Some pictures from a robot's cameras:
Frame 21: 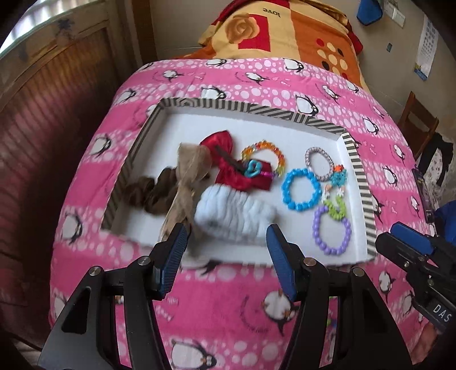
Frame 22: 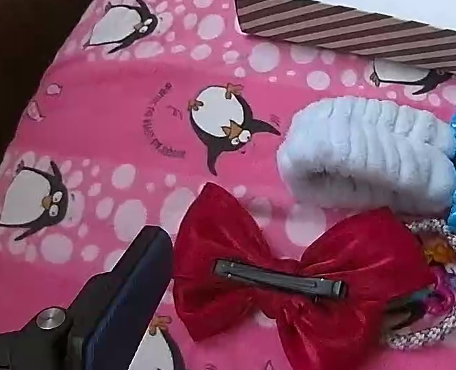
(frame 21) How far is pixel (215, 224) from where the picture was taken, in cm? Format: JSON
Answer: {"value_cm": 16.5}
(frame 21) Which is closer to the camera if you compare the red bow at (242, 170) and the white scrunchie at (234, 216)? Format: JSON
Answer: {"value": "white scrunchie"}
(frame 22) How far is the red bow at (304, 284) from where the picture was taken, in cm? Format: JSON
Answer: {"value_cm": 16.0}
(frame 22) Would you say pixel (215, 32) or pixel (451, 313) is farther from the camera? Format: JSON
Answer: {"value": "pixel (215, 32)"}
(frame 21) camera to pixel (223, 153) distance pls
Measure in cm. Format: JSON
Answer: {"value_cm": 22.0}
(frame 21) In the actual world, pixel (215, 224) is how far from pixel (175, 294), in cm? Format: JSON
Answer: {"value_cm": 9.2}
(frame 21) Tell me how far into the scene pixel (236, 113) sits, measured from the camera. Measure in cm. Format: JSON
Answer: {"value_cm": 26.9}
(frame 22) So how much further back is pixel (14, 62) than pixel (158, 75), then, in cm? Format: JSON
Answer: {"value_cm": 13.0}
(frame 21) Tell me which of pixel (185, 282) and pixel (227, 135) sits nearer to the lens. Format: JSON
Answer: {"value": "pixel (185, 282)"}
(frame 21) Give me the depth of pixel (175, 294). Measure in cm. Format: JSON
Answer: {"value_cm": 15.8}
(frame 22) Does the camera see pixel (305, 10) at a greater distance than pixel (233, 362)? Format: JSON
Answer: {"value": true}
